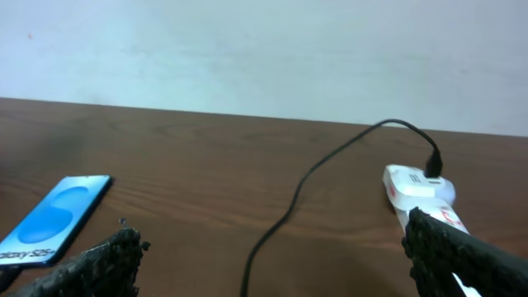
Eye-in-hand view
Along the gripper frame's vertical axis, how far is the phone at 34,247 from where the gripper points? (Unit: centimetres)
14.9 cm down
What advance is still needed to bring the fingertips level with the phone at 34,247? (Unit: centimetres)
About 14.5 cm
